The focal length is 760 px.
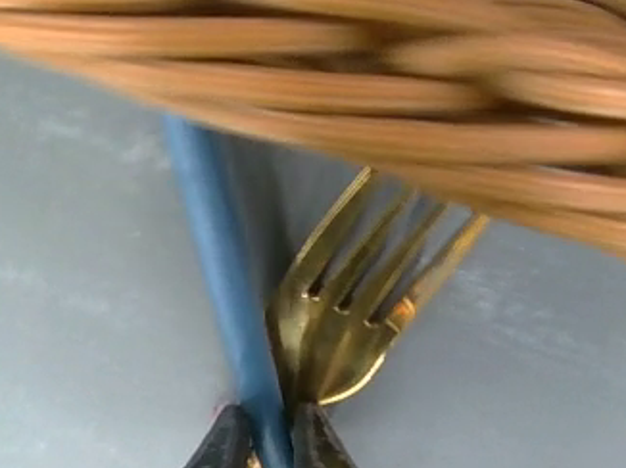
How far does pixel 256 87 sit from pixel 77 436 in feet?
0.36

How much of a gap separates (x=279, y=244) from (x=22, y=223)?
0.151ft

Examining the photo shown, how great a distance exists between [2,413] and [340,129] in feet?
0.38

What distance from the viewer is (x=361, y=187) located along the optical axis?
0.414 ft

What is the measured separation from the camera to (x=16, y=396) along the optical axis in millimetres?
146

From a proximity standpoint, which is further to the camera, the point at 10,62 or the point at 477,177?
the point at 10,62

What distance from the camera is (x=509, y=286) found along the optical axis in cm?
13.3

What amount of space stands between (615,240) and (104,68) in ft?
0.15

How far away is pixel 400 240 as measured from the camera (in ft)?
0.43

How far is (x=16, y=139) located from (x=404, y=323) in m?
0.07

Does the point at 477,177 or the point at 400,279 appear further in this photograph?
the point at 400,279

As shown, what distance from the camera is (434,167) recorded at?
64 millimetres

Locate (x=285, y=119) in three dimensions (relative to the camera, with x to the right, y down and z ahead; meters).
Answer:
(-0.002, -0.009, 0.063)

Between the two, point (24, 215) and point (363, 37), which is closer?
point (363, 37)

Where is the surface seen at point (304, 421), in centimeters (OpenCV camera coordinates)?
(-0.2, 3.3, 13.1)

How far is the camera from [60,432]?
0.15m

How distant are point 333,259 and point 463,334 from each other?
28mm

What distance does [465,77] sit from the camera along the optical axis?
64 mm

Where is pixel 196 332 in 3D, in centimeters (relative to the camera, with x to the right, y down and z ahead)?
(-2.2, 1.8, 13.9)

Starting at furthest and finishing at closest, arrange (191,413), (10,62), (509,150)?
(191,413), (10,62), (509,150)

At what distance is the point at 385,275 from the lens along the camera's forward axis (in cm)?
13.2

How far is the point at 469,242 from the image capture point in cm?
13.0

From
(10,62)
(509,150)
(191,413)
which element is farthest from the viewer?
(191,413)
